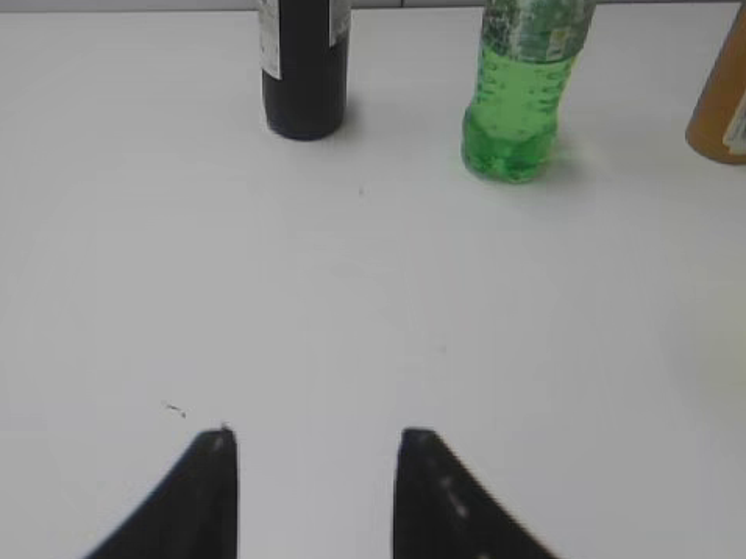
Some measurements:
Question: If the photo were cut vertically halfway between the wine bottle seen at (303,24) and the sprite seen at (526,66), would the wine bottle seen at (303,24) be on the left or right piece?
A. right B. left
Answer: B.

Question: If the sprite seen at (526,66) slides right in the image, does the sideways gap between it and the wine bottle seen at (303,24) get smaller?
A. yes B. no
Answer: B.

